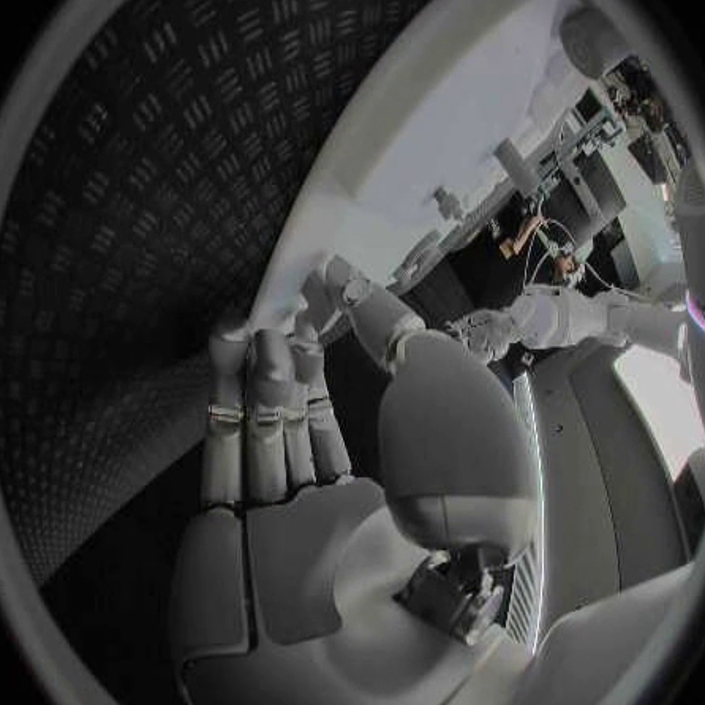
Is point 481,149 in excess of 200 mm from the lens? Answer: no
Please tell me the depth of point 179,427 as seen from the camera. Reply in plain English. Answer: Close to 129 mm.
how far apart point 271,231 and point 310,285
Reply in plain English. Answer: About 49 mm apart.
Between point 444,139 and point 234,236, what's the distance? Reply in plain English. Answer: About 86 mm.
Hey, which is nearer the camera, point 310,285 or point 271,231? Reply in plain English. Answer: Point 271,231 is in front.
please estimate depth for point 444,139
Reply in plain English. Answer: 66 mm from the camera.
Next, the distance between point 198,342 and point 179,427. Reply in plain English. Answer: About 89 mm.
